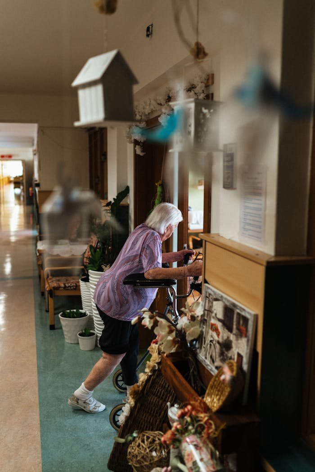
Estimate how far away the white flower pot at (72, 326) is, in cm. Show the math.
Opposite edges: (73, 309), (73, 344)
Real size ~ 32.7 cm
Size in the image = 344 - 309 = 35 px
Focal length ~ 450 px
Distance from the camera = focal length * real size / size in the image = 450 * 32.7 / 35 = 420.4 cm
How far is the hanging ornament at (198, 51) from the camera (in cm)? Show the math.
Opposite edges: (194, 42), (204, 59)
Real size ~ 4.8 cm
Size in the image = sqrt((204 - 194)**2 + (59 - 42)**2) = 20 px
Distance from the camera = focal length * real size / size in the image = 450 * 4.8 / 20 = 108.0 cm
